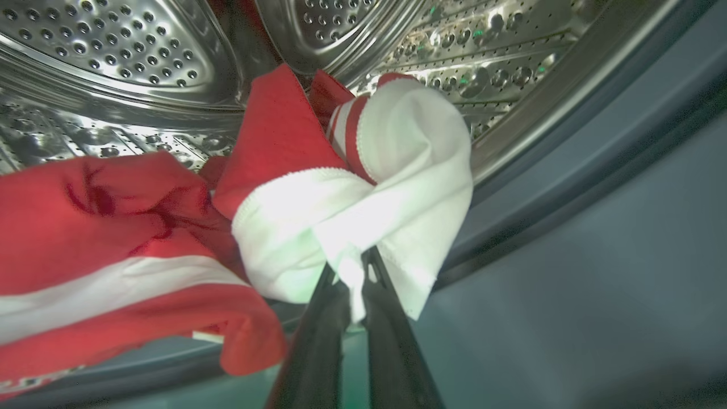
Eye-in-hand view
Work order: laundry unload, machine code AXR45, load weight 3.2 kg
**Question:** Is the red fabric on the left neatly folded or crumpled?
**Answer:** Crumpled

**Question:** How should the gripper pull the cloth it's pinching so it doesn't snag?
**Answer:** Keep a firm pinch and draw it out slowly, letting the rest of the fabric untangle as it comes.

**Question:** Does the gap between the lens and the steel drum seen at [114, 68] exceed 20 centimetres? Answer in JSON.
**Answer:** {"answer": true}

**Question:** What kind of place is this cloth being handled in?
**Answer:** It's at the opening of a shiny perforated metal drum, like the inside of a washing machine or dryer.

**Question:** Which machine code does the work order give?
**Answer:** AXR45

